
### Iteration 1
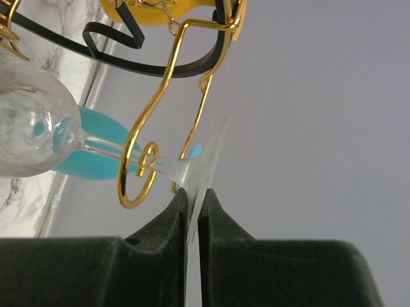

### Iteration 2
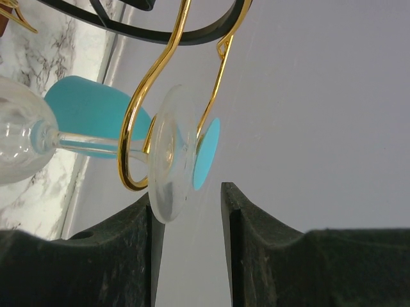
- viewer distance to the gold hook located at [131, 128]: 99 mm.
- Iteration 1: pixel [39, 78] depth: 135 mm.
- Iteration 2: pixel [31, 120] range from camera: 144 mm.
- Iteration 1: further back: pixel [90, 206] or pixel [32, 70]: Pixel [90, 206].
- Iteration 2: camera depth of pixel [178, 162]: 132 mm.
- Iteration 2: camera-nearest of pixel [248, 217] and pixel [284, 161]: Pixel [248, 217].
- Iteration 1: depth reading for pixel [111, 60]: 276 mm.
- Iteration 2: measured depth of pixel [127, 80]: 476 mm.
